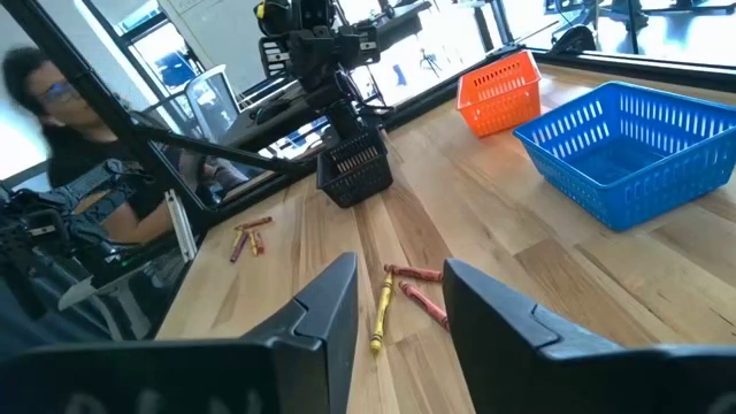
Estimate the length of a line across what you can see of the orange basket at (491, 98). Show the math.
Actual span ≈ 10.2 cm
Opposite edges: (461, 112), (538, 80)
Span in the image = sqrt((538 - 461)^2 + (112 - 80)^2) = 83 px
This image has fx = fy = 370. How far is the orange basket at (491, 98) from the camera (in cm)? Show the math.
Depth = focal length * actual span / span in the image = 370 * 10.2 / 83 = 45.5 cm
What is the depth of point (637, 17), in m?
2.618
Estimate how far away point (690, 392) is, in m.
0.037
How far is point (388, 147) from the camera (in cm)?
67.7
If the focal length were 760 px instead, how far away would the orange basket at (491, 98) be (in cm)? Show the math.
Depth = focal length * actual span / span in the image = 760 * 10.2 / 83 = 93.4 cm
